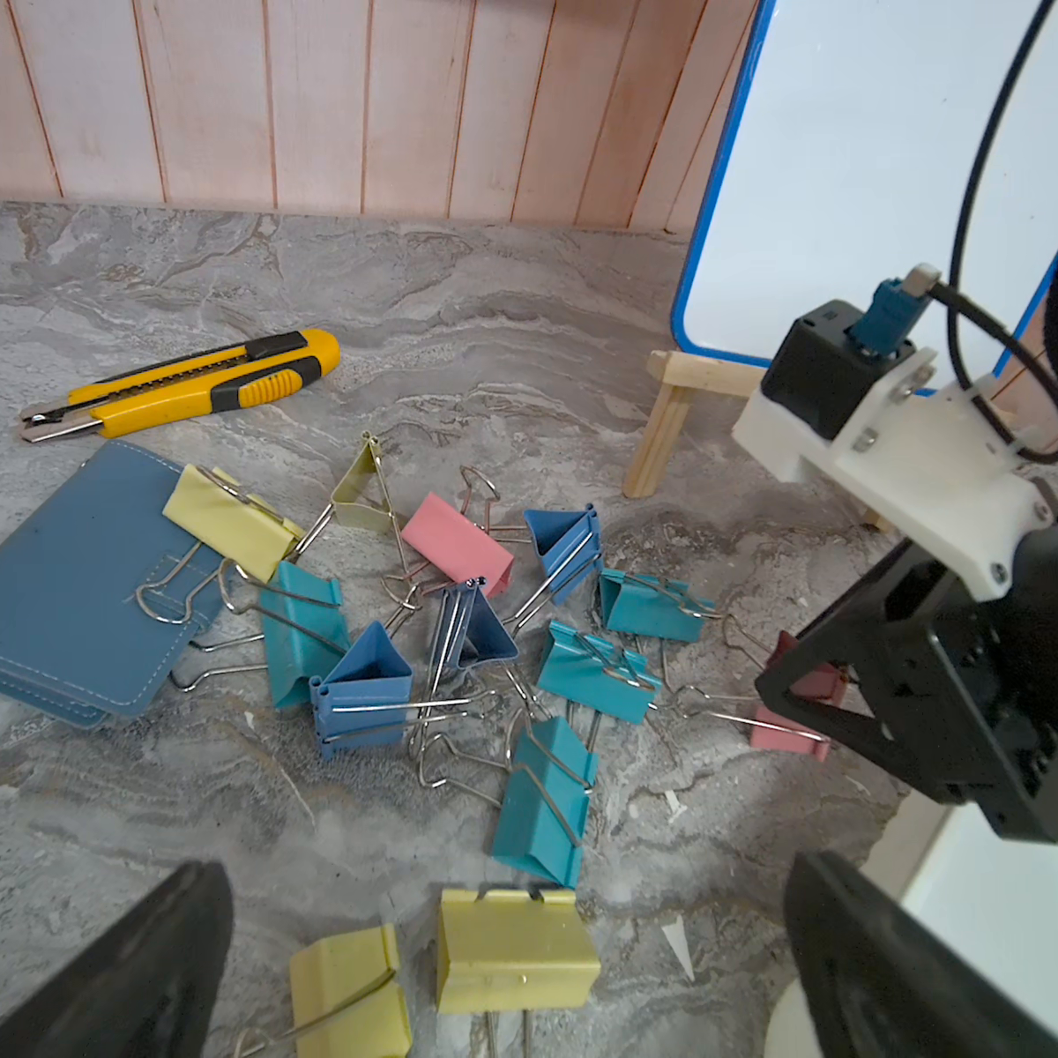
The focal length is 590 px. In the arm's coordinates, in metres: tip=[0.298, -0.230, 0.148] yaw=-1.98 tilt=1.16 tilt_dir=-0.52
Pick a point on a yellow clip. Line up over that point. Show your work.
Yellow clip: at (515, 960)
Going straight down, the gripper lands at: (408, 969)
Error right in the picture ~ 0.032 m
Error up in the picture ~ 0.001 m
Picture right, in the arm's axes = (cos(yaw), sin(yaw)) = (cos(-1.98), sin(-1.98)) = (-0.398, -0.917)
Picture up, in the arm's axes = (-sin(yaw), cos(yaw)) = (0.917, -0.398)
Move = error right * picture right + error up * picture up = 0.032 * (-0.398, -0.917) + 0.001 * (0.917, -0.398) = (-0.012, -0.030) m
New position = tip + move = (0.298, -0.230) + (-0.012, -0.030) = (0.286, -0.260) m
Length of the move = sqrt((-0.012)**2 + (-0.030)**2) = 0.032 m
Lined up before moving (within 0.02 m)? 0.032 >= 0.02, so no
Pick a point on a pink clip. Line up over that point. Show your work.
Pink clip: at (444, 534)
Going straight down, the gripper lands at: (408, 969)
Error right in the picture ~ -0.002 m
Error up in the picture ~ 0.154 m
Picture right, in the arm's axes = (cos(yaw), sin(yaw)) = (cos(-1.98), sin(-1.98)) = (-0.398, -0.917)
Picture up, in the arm's axes = (-sin(yaw), cos(yaw)) = (0.917, -0.398)
Move = error right * picture right + error up * picture up = -0.002 * (-0.398, -0.917) + 0.154 * (0.917, -0.398) = (0.142, -0.059) m
New position = tip + move = (0.298, -0.230) + (0.142, -0.059) = (0.440, -0.289) m
Length of the move = sqrt(0.142**2 + (-0.059)**2) = 0.154 m
Lined up before moving (within 0.02 m)? 0.154 >= 0.02, so no
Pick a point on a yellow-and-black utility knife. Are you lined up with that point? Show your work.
Yellow-and-black utility knife: at (233, 376)
Going straight down, the gripper lands at: (408, 969)
Error right in the picture ~ -0.116 m
Error up in the picture ~ 0.232 m
Picture right, in the arm's axes = (cos(yaw), sin(yaw)) = (cos(-1.98), sin(-1.98)) = (-0.398, -0.917)
Picture up, in the arm's axes = (-sin(yaw), cos(yaw)) = (0.917, -0.398)
Move = error right * picture right + error up * picture up = -0.116 * (-0.398, -0.917) + 0.232 * (0.917, -0.398) = (0.259, 0.014) m
New position = tip + move = (0.298, -0.230) + (0.259, 0.014) = (0.557, -0.216) m
Length of the move = sqrt(0.259**2 + 0.014**2) = 0.259 m
Lined up (within 0.02 m)? 0.259 >= 0.02, so no
